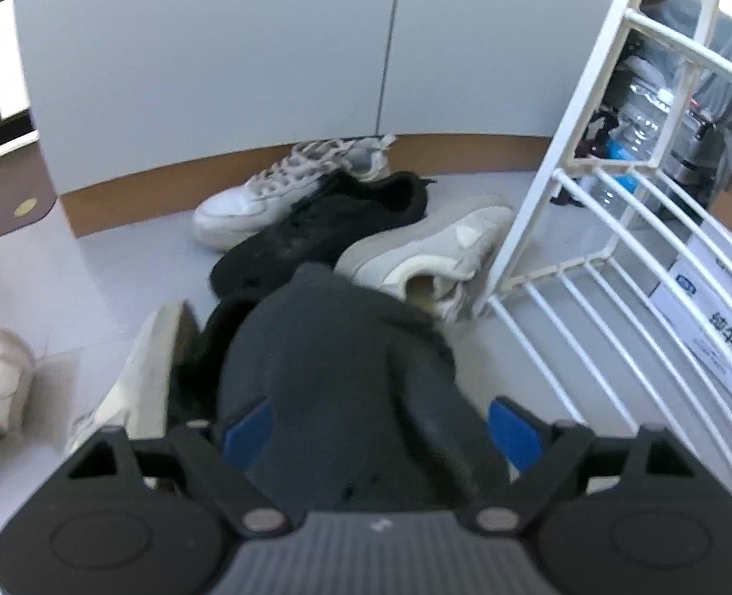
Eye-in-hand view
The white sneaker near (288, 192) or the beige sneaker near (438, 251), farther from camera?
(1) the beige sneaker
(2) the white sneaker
(2)
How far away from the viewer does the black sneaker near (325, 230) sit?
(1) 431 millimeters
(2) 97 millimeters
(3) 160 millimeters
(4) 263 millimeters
(1)
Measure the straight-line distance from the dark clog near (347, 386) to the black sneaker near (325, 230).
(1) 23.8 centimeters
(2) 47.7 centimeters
(1)
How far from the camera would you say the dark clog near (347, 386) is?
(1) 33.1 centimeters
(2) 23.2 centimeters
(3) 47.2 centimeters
(2)
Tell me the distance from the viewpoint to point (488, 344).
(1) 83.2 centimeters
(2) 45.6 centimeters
(2)
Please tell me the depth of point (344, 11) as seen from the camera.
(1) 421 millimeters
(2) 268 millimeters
(1)
